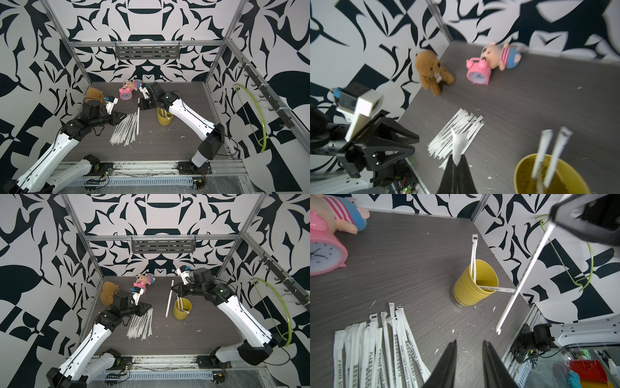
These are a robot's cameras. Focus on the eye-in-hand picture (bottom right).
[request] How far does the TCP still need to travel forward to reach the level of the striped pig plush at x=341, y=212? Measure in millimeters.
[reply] 268 mm
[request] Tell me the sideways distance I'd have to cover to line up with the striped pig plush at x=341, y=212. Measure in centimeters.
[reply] left by 32.6 cm
